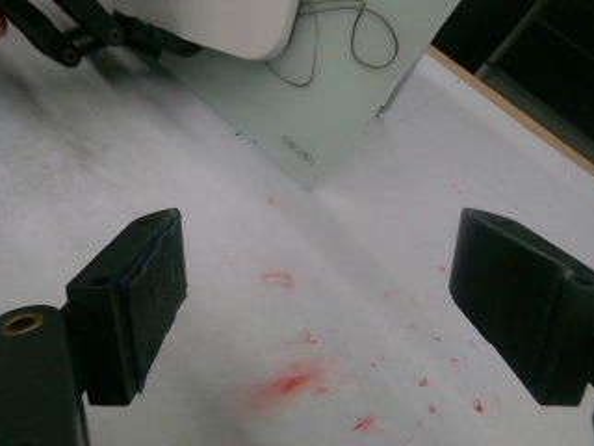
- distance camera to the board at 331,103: 0.205 meters
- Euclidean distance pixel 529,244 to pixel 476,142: 0.298 meters
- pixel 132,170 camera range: 0.184 meters
